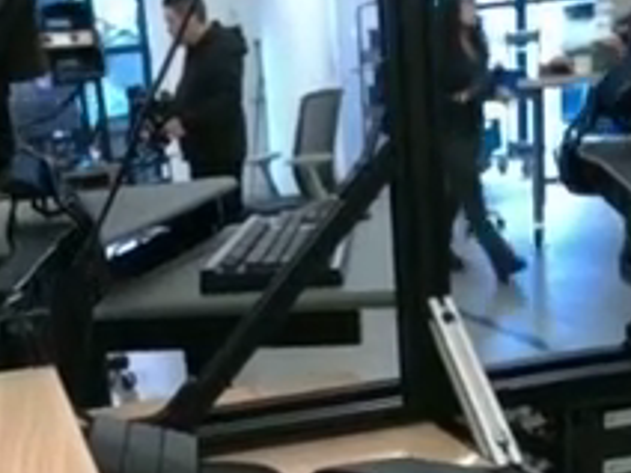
pixel (186,319) camera range (cm): 108.4
camera-to-pixel (37,248) distance (cm): 93.1
sensor-to-pixel (433,328) distance (cm): 82.5
pixel (444,349) depth (from camera) (cm): 80.8
